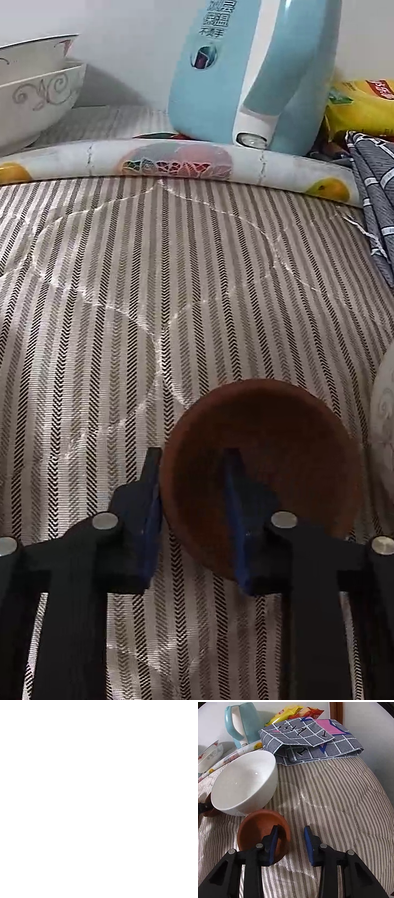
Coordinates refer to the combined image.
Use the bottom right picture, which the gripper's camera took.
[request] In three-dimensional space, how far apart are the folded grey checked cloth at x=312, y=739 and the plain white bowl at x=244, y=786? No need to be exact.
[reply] 196 mm
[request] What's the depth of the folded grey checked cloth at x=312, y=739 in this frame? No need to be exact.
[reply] 199 mm
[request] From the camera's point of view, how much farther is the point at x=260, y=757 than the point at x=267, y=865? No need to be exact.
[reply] 86 mm
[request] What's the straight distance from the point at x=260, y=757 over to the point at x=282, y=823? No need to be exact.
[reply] 120 mm
